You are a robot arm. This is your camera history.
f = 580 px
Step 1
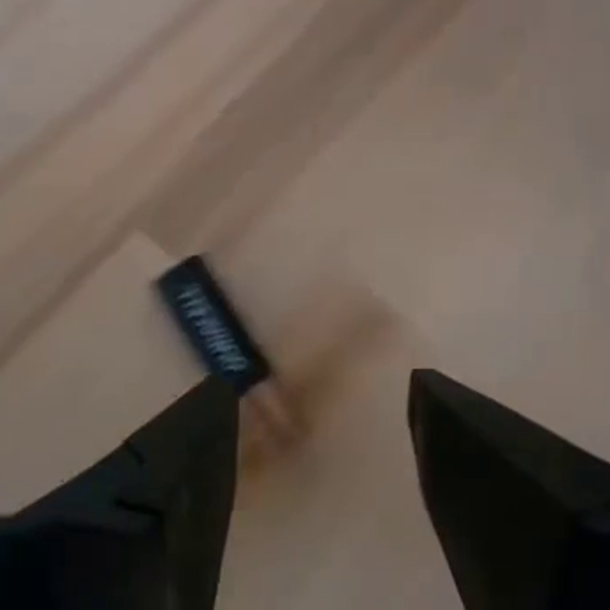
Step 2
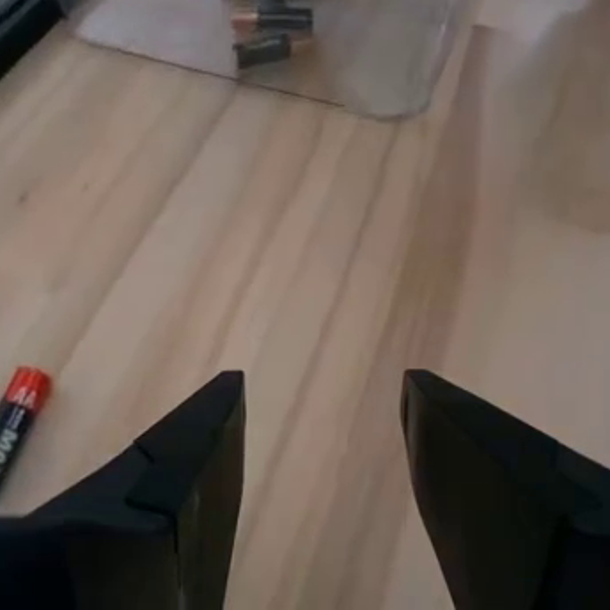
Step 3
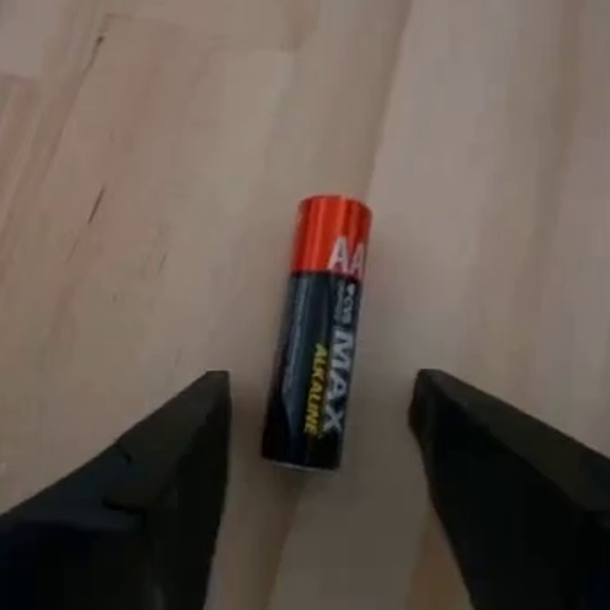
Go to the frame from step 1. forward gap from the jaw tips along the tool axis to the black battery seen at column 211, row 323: 2.1 cm
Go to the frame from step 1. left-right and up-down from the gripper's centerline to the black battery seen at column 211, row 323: left by 2.2 cm / up by 0.6 cm
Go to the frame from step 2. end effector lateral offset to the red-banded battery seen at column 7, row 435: left by 10.2 cm
